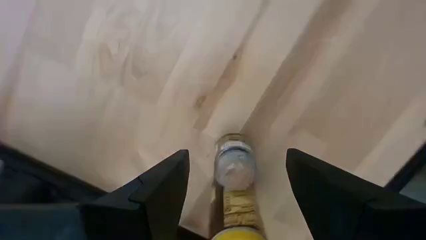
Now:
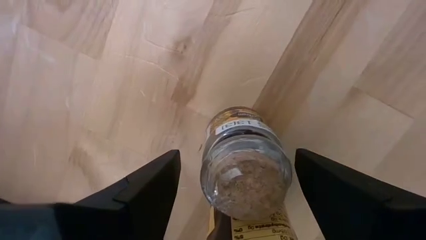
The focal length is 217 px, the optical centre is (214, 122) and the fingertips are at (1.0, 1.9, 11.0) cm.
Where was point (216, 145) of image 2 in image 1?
[221, 155]
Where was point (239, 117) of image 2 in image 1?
[234, 140]
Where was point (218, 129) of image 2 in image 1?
[220, 146]
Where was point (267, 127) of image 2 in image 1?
[248, 146]
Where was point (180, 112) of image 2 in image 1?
[199, 135]
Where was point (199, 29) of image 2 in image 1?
[211, 92]
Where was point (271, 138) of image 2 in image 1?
[249, 152]
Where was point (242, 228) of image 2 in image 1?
[229, 196]
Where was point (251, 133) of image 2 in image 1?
[239, 149]
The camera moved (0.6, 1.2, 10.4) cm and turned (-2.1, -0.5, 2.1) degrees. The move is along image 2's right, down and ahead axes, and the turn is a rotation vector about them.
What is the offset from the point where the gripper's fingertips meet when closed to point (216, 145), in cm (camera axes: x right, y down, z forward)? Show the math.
Match in image 1: (221, 155)
Lens distortion: small
With the camera's turn undone = (221, 155) rotated by (2.1, 0.5, -2.1) degrees = (224, 147)
Shift in x = 224 - 216 = 8 px, too small to triangulate
Depth by eye ≈ 9.5 cm
Right of the camera = (x - centre x) * depth / focal length = (216 - 214) * 9.5 / 217 = 0.1 cm
Down from the camera = (y - centre y) * depth / focal length = (145 - 122) * 9.5 / 217 = 1.0 cm
From the fingertips = (right, down, depth) - fingertips = (0.1, 1.0, 9.5) - (1.0, 1.9, 11.0) = (-0.9, -0.9, -1.5) cm
Between the fingers? maybe
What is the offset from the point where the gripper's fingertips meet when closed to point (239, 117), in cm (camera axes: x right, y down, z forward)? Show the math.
Match in image 1: (234, 140)
Lens distortion: small
With the camera's turn undone = (234, 140) rotated by (2.1, 0.5, -2.1) degrees = (236, 131)
Shift in y = 131 - 117 = 14 px
Pixels from centre = 131 - 122 = 9 px
Depth = (focal length * move down - pixels from centre * move ahead) / shift = (217 * 1.2 - 9 * 10.4) / 14 = (260.4 - 93.6) / 14 = 166.8 / 14 = 11.9 cm
Right of the camera = (x - centre x) * depth / focal length = (239 - 214) * 11.9 / 217 = 1.4 cm
Down from the camera = (y - centre y) * depth / focal length = (117 - 122) * 11.9 / 217 = -0.3 cm
From the fingertips = (right, down, depth) - fingertips = (1.4, -0.3, 11.9) - (1.0, 1.9, 11.0) = (0.4, -2.2, 0.9) cm
Between the fingers? no
